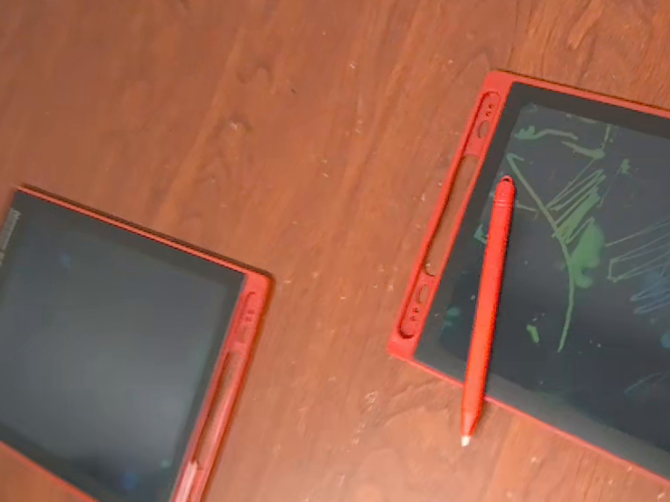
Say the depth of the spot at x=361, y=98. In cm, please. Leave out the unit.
32.9
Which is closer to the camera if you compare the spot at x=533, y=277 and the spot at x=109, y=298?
spot at x=533, y=277
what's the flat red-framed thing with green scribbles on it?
an LCD drawing tablet
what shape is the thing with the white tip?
It's long, thin and straight, narrowing to a point at one end.
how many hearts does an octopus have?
three
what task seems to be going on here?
maybe handling a pen and drawing tablets
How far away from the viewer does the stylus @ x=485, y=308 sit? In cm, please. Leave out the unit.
26.6
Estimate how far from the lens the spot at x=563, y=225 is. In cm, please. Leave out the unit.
25.6
